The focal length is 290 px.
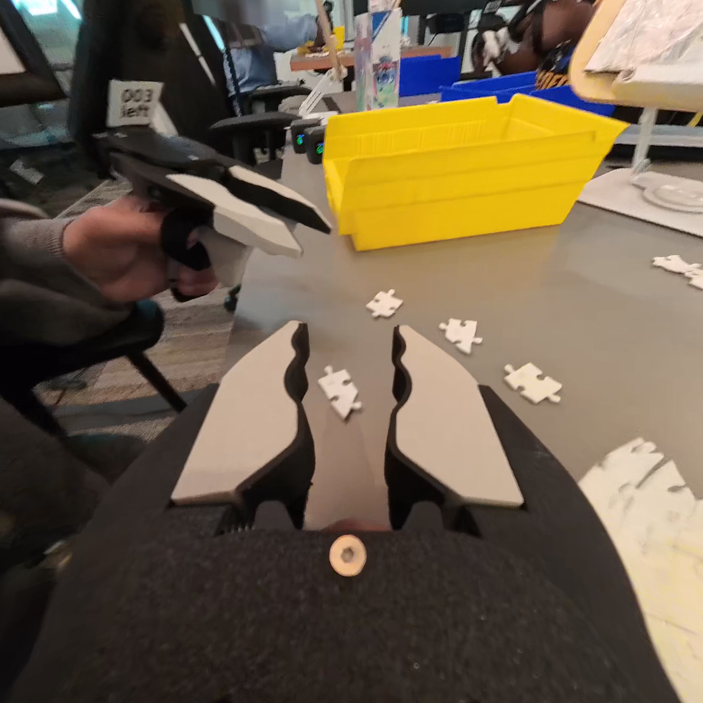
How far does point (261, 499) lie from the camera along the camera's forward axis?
65mm

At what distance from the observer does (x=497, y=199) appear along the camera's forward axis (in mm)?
331

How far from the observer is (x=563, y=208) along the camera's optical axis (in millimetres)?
351

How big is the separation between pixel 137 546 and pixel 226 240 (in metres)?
0.190

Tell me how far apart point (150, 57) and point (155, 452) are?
0.808ft

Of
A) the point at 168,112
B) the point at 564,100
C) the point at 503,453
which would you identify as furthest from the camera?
the point at 168,112

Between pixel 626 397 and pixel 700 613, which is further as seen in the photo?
pixel 626 397

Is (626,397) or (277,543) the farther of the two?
(626,397)

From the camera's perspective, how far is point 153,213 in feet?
0.686

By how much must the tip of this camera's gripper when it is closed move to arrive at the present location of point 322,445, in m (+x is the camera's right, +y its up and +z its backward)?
(-0.019, -0.073, -0.052)

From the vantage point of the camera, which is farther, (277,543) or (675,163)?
(675,163)

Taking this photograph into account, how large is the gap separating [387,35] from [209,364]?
1.124 m

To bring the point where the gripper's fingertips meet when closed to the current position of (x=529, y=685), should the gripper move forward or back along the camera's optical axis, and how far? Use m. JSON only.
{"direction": "back", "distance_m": 0.106}

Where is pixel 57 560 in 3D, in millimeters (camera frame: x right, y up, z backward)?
(-165, -118, -166)

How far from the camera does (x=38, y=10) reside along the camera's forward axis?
296.1 centimetres

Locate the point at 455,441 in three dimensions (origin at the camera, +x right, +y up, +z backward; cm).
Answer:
(2.6, -2.2, -7.4)

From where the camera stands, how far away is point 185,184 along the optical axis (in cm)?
18.4

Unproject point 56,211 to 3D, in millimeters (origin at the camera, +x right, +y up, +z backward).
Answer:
(-2543, 1207, -2543)

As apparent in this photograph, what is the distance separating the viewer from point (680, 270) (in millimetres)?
291

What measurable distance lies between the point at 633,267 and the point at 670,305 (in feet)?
0.202

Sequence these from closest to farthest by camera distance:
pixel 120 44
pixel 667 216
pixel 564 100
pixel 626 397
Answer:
pixel 120 44 < pixel 626 397 < pixel 667 216 < pixel 564 100

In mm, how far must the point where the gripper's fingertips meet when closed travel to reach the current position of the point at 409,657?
116

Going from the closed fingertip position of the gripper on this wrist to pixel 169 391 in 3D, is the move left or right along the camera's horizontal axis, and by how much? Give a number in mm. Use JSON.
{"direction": "left", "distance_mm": 399}

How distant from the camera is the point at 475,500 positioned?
6.2 cm

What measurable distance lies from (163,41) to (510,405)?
1.052 ft

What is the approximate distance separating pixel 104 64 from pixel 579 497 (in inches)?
11.60

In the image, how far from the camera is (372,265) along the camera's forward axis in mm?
340
